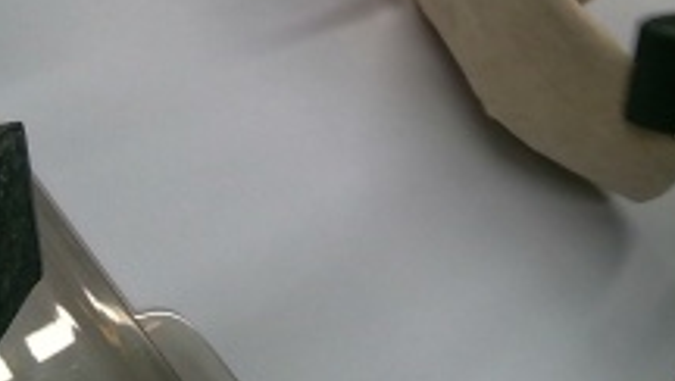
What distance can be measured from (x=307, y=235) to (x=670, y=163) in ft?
0.328

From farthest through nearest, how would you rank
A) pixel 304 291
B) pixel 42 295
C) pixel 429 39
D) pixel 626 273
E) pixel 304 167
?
pixel 429 39
pixel 626 273
pixel 304 167
pixel 304 291
pixel 42 295

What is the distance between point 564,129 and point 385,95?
5.2 centimetres

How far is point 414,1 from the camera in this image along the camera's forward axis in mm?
239

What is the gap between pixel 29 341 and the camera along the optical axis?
125 millimetres

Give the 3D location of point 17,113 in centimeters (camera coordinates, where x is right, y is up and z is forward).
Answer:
(-7.5, 1.8, 15.3)

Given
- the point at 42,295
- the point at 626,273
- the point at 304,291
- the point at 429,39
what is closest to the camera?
the point at 42,295

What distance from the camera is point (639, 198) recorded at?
0.646 feet

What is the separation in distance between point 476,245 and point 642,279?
5.3 centimetres

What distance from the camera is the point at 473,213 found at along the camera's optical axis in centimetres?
18.8

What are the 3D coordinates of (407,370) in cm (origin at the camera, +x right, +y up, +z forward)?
(1.5, -3.9, 15.3)

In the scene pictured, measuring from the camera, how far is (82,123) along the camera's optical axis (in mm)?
158

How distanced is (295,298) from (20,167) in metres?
0.079

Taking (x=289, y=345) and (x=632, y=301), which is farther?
(x=632, y=301)

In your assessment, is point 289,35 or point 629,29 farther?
point 629,29

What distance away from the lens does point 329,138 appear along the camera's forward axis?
0.606 ft

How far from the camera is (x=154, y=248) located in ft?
0.481

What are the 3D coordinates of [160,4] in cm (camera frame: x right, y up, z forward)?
(-5.2, 5.4, 19.2)

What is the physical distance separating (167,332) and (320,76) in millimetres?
92

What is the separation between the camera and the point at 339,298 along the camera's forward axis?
157mm

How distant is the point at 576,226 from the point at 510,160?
0.086 ft

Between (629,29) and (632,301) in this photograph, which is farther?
(629,29)

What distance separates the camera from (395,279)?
0.166 meters
